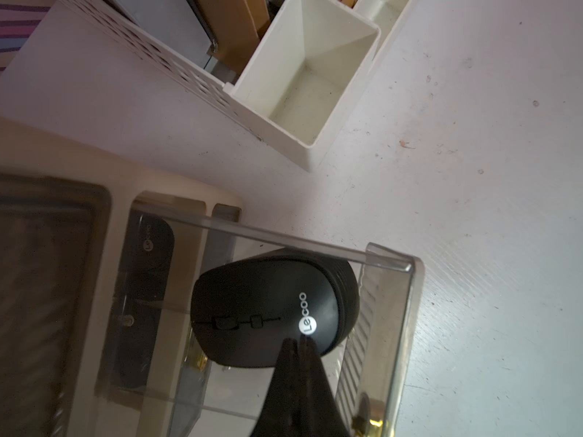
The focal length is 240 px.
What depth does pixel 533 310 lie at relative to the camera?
0.224 m

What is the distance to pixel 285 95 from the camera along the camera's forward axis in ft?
0.774

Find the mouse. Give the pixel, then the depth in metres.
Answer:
(267, 302), 0.132 metres

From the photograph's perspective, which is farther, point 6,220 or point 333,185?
point 333,185

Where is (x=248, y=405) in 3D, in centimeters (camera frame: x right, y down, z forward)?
(-4.3, 17.6, 25.0)

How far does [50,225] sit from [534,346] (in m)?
0.350

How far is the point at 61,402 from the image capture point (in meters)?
0.087

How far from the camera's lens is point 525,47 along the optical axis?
0.737 feet

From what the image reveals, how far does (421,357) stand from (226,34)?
32.2 centimetres

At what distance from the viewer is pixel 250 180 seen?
24.9 cm

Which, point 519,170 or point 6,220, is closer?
point 6,220

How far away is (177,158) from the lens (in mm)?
256

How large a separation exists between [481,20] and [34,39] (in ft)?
1.530

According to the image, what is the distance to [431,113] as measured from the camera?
233 millimetres

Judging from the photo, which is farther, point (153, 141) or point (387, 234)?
point (153, 141)

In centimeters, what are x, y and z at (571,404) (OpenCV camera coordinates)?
(25.7, 16.0, 22.1)

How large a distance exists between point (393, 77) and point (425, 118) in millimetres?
49

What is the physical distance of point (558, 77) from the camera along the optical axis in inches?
8.74
